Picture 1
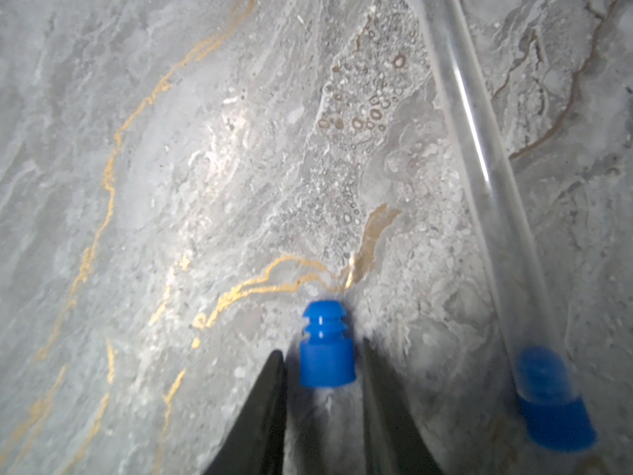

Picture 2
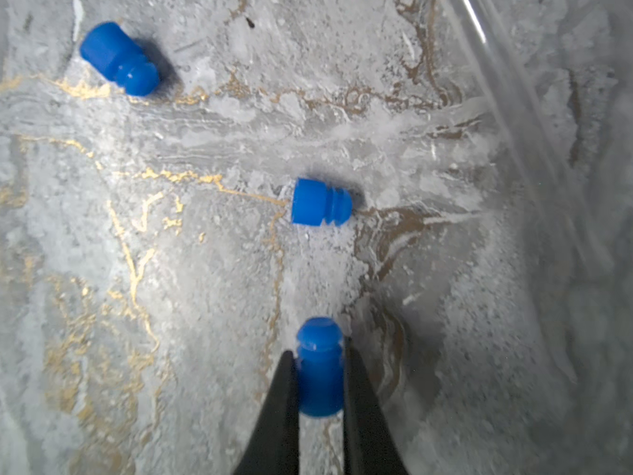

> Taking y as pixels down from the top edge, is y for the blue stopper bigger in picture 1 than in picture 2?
yes
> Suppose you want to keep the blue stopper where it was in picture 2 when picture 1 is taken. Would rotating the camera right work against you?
no
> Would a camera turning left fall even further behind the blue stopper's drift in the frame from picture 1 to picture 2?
no
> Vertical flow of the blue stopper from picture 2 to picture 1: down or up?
down
